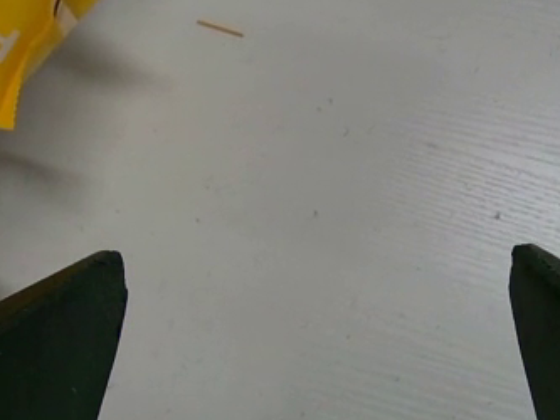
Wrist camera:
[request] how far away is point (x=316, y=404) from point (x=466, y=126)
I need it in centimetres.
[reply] 14.9 centimetres
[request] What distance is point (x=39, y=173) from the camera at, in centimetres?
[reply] 37.1 centimetres
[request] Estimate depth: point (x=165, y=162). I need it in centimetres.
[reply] 35.4 centimetres
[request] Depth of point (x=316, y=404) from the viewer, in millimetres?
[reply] 309 millimetres
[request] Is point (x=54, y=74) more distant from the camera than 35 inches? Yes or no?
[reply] No
